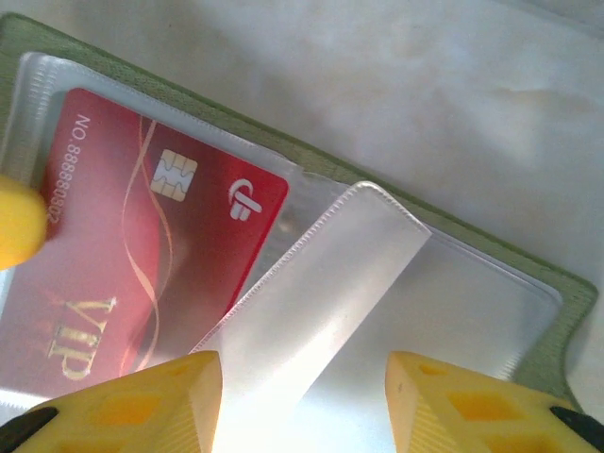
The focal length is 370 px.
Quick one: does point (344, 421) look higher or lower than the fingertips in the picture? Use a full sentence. Point (344, 421) is lower in the picture.
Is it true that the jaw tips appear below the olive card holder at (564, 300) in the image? Yes.
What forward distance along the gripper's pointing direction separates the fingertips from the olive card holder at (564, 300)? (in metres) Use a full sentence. Along the gripper's pointing direction, the olive card holder at (564, 300) lies ahead of the fingertips by 0.008 metres.
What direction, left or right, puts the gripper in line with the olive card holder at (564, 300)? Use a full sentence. For alignment with the olive card holder at (564, 300), the direction of travel is right.
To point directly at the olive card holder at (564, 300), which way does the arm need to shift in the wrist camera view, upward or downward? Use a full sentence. Aiming the end effector at the olive card holder at (564, 300) requires, in the camera image, a move up.
